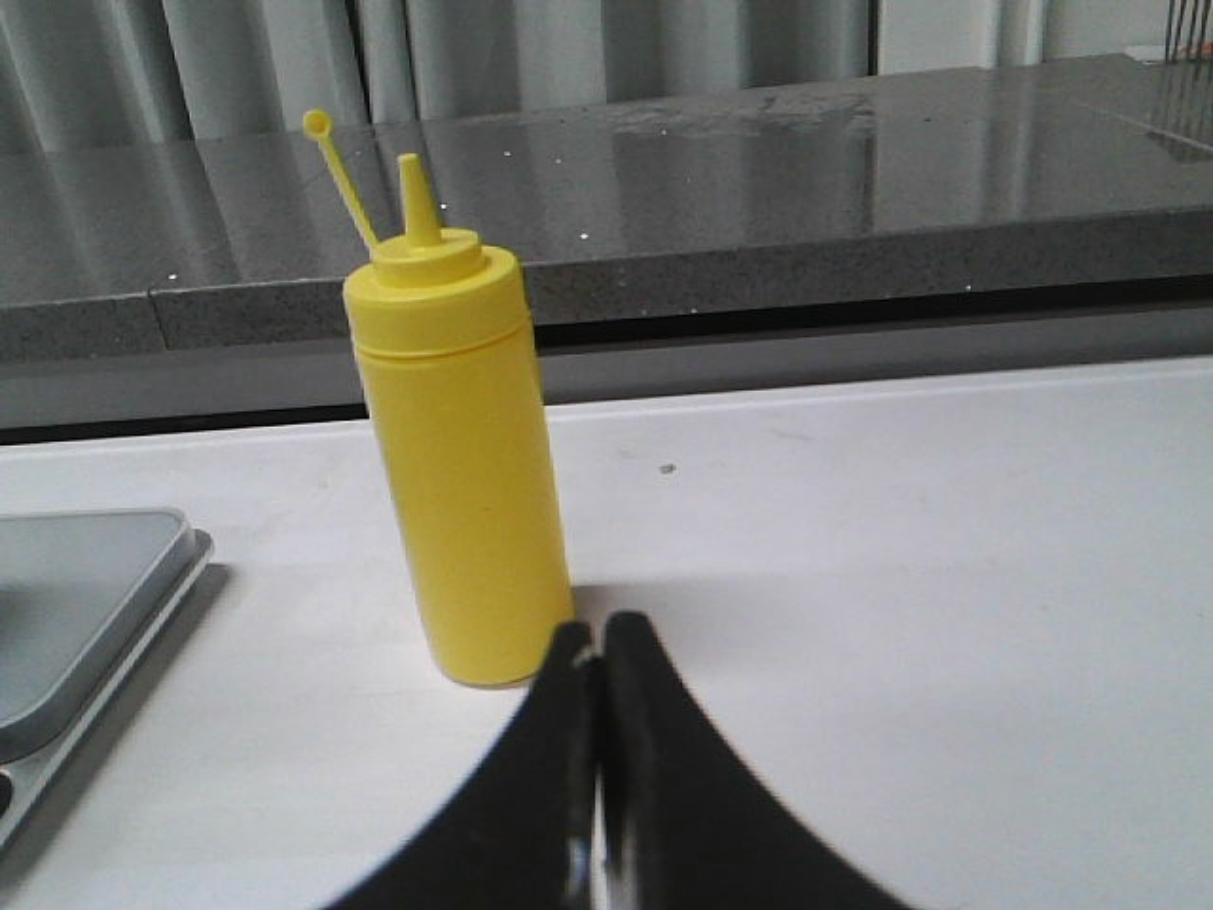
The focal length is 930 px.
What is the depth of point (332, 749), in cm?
35.4
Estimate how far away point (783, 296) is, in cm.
55.9
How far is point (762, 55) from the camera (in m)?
1.092
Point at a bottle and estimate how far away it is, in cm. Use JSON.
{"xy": [436, 304], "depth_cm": 29.9}
